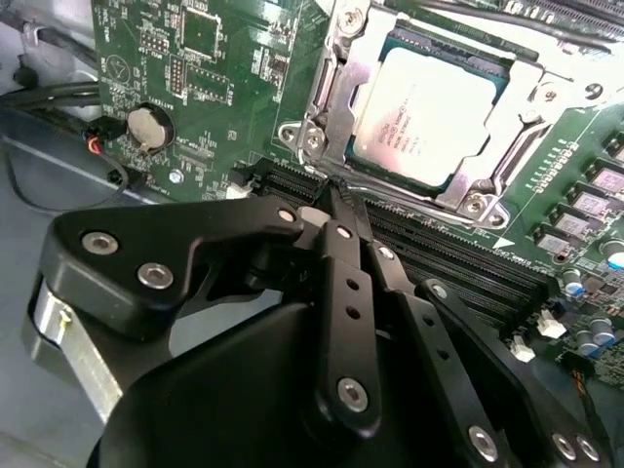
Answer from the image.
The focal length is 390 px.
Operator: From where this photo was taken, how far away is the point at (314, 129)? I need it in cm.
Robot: 15.7 cm
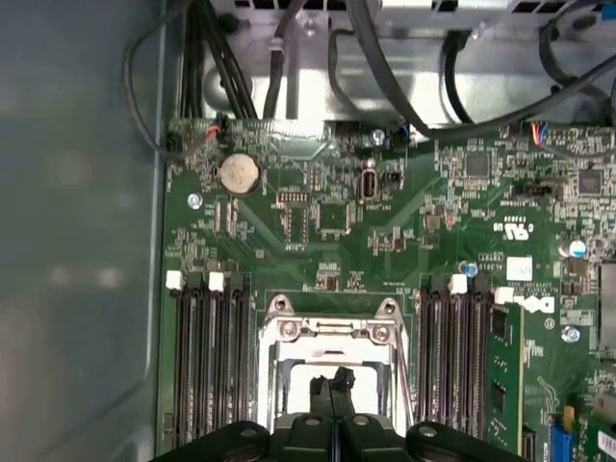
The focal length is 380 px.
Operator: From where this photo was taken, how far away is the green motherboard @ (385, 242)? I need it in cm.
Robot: 19.8 cm
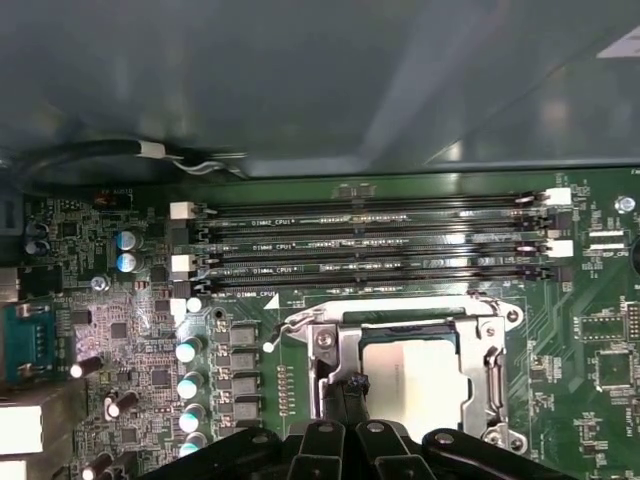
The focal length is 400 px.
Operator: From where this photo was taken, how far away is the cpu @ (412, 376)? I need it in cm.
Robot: 16.3 cm
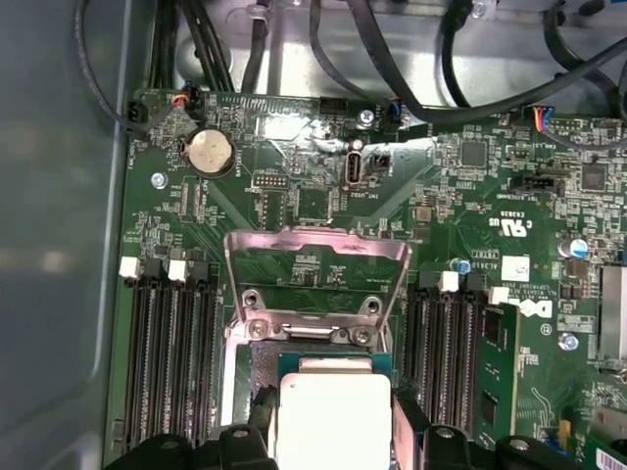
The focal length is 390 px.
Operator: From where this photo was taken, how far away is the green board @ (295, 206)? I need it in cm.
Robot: 18.2 cm
